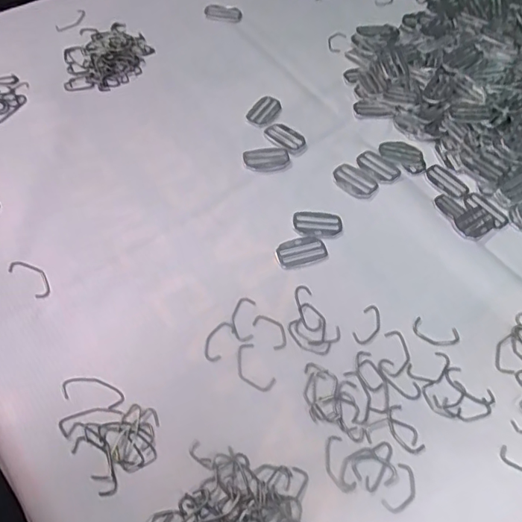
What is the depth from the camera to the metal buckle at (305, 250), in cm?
44.1
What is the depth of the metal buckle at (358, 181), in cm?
48.4
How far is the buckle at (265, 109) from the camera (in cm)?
53.2
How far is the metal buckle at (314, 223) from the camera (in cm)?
45.5
